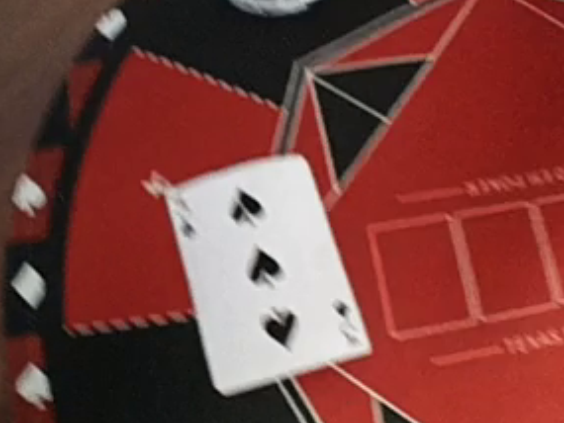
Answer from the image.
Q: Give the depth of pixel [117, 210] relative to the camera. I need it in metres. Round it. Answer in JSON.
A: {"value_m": 0.27}
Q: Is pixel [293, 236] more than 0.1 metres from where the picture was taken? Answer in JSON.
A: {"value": true}
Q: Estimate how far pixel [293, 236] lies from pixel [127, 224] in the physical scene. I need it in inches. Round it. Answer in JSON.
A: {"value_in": 3}
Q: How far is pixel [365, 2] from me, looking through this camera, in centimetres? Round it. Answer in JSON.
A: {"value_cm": 31}
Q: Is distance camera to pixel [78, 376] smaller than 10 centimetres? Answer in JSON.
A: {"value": false}
